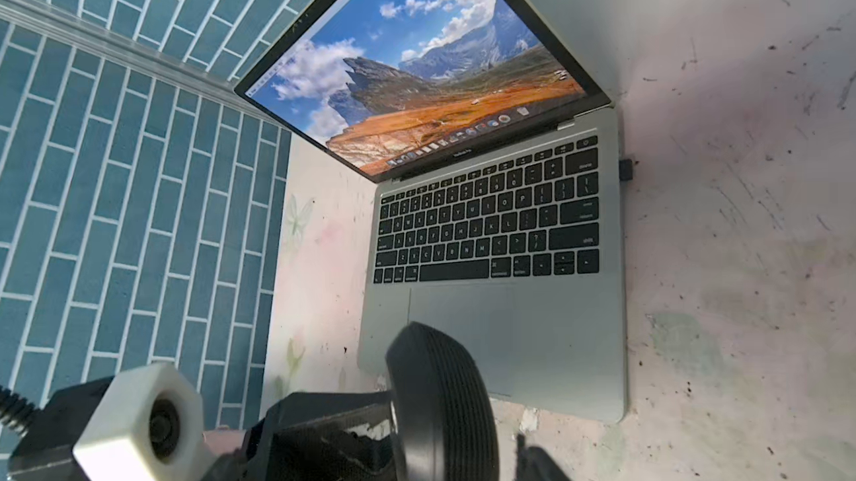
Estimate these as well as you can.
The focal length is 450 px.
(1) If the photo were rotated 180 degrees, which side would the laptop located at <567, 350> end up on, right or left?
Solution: left
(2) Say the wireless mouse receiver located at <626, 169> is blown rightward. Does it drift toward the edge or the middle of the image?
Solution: the edge
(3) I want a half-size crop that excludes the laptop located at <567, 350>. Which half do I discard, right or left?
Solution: right
